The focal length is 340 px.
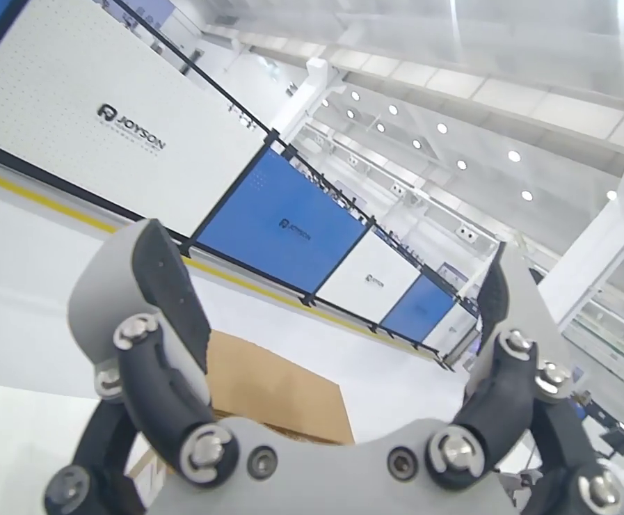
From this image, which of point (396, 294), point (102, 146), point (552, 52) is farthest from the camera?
point (552, 52)

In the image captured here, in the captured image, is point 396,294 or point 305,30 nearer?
point 396,294

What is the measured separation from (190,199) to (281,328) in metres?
1.276

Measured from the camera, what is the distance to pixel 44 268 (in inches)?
62.58

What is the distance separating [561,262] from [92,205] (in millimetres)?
8250

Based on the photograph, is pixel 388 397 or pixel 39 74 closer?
pixel 39 74

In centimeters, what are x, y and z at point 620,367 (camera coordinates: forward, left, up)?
(810.4, -811.7, -295.4)

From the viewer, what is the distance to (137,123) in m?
2.069

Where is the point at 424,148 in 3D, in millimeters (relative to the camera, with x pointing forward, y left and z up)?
(11292, -3974, 3852)

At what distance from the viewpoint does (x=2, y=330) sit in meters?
1.216

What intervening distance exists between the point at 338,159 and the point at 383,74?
3.300 m

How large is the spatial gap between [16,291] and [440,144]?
11998 millimetres

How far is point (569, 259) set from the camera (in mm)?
6730

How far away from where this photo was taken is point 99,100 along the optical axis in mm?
1908

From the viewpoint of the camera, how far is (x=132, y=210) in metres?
2.385

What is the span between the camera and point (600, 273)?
6.371m

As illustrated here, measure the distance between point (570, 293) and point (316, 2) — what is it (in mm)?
11477

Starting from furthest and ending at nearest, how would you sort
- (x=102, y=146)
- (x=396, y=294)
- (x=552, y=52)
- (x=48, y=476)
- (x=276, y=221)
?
(x=552, y=52)
(x=396, y=294)
(x=276, y=221)
(x=102, y=146)
(x=48, y=476)

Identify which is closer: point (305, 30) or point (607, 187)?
point (607, 187)

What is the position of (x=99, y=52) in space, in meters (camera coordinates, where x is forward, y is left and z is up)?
(1.770, 1.193, 1.136)

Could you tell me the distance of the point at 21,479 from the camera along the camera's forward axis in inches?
14.94

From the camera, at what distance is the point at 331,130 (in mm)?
12425

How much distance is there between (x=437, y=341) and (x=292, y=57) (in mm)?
10951
